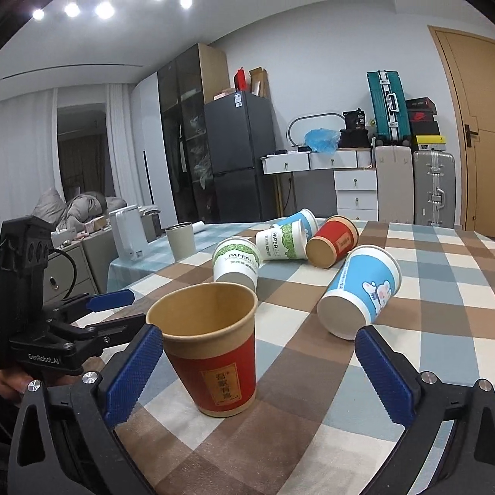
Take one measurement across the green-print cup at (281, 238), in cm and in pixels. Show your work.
Physical span ≈ 5.9 cm
Edge pixels: (281, 225), (281, 259)
Span in the image = 259 − 225 = 34 px
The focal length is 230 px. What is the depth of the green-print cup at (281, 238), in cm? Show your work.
Depth = focal length × physical span ÷ span in the image = 230 × 5.9 ÷ 34 = 39.9 cm
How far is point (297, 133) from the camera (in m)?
2.103
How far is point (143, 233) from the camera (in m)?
0.926
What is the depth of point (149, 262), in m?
0.841
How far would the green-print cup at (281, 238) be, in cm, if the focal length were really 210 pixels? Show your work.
Depth = focal length × physical span ÷ span in the image = 210 × 5.9 ÷ 34 = 36.4 cm
